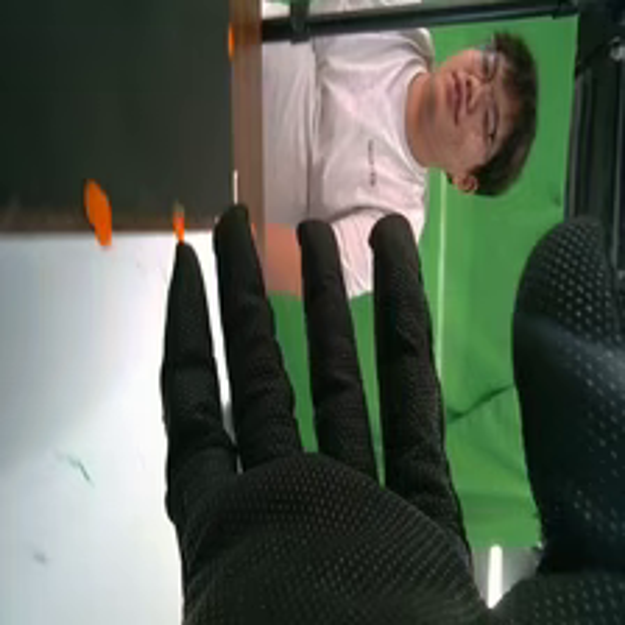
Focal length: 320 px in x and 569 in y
At what distance from the camera does point (107, 308) appear? Report lengths in inches. Leave out the unit.
=> 7.3
At what distance from the camera does point (592, 188) appear? Report lengths in inches. Leave out the unit.
=> 120.6
At what distance from the camera does point (46, 489) appear? Report lengths in inches. Leave out the unit.
=> 5.8
At what distance from the camera does point (20, 341) appear? Report lengths in inches. Leave out the unit.
=> 5.4
At what distance from the camera does point (160, 46) appear? Report lengths in inches. Leave out the unit.
=> 9.3
At what distance from the camera does point (146, 174) appear? Report lengths in inches. Leave out the unit.
=> 8.7
What's the depth of point (96, 255) in this frame? Report lengths in inches. Leave out the unit.
=> 7.0
How far are point (592, 188) and point (160, 46) from each other? Report lengths in inches. Leave out the unit.
=> 159.3
